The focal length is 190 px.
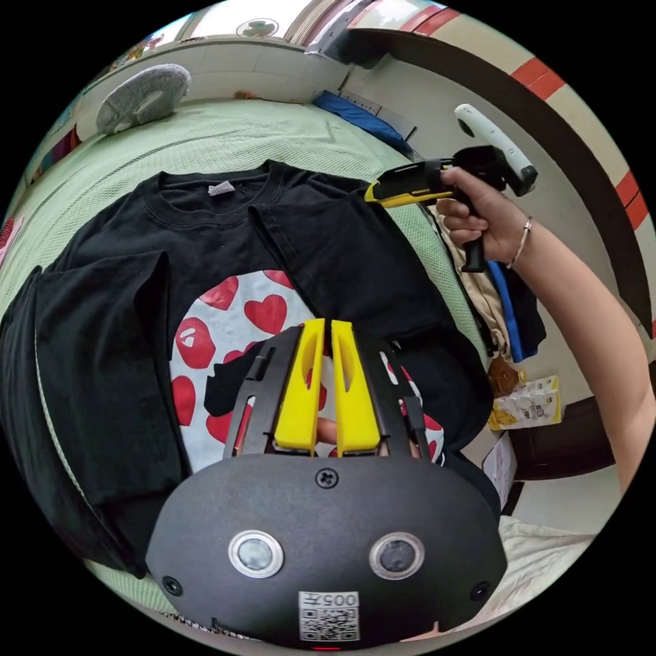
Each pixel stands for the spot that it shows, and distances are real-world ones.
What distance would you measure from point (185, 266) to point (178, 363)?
0.10m

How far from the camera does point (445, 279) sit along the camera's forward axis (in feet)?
1.11

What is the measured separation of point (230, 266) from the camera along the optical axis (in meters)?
0.18

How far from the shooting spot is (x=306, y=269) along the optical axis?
21.1 cm

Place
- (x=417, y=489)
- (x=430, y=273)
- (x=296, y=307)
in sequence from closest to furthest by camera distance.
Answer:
(x=417, y=489)
(x=296, y=307)
(x=430, y=273)

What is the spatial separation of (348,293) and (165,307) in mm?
197

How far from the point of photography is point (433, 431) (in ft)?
0.70

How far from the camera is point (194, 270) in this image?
0.16m

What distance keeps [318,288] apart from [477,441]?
1.64 metres

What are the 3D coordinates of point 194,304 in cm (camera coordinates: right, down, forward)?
(-13.4, -2.7, 15.6)

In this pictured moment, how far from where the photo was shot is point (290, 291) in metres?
0.20

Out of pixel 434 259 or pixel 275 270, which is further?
pixel 434 259

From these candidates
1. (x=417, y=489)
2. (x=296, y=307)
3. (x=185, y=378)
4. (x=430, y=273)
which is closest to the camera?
(x=417, y=489)

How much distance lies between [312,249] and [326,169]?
270 mm

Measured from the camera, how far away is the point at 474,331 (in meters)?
0.33

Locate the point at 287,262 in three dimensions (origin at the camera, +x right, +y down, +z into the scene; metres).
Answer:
(-0.051, -0.078, 0.204)

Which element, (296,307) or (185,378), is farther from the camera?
(296,307)

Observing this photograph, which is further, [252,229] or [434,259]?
[434,259]

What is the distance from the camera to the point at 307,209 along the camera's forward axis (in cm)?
23.0

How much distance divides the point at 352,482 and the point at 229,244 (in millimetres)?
237

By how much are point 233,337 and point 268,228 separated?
5.34 inches

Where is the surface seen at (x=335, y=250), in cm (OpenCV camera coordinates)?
(0.3, -10.1, 22.6)

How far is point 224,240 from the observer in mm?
187
